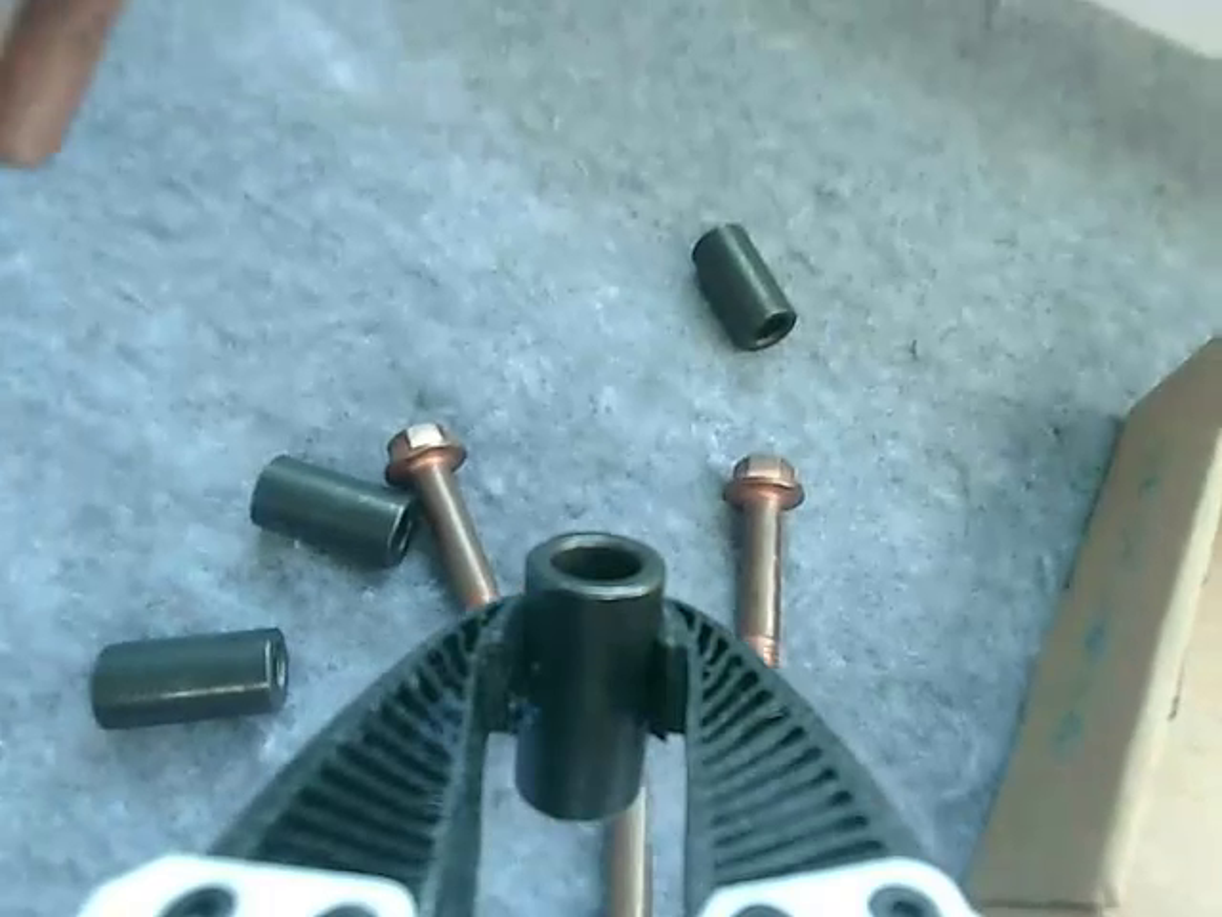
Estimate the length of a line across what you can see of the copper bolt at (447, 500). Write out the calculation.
True span: about 4.1 cm
Endpoints: (405, 431), (493, 576)
Span in the image = sqrt((493 - 405)^2 + (576 - 431)^2) = 170 px
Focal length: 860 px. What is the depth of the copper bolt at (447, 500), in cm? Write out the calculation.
Distance from the camera = focal length * true span / span in the image = 860 * 4.1 / 170 = 20.7 cm
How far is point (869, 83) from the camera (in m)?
0.315
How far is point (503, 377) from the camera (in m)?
0.235
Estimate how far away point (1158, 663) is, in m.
0.163
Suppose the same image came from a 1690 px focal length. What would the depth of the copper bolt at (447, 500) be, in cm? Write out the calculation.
Distance from the camera = focal length * true span / span in the image = 1690 * 4.1 / 170 = 40.8 cm
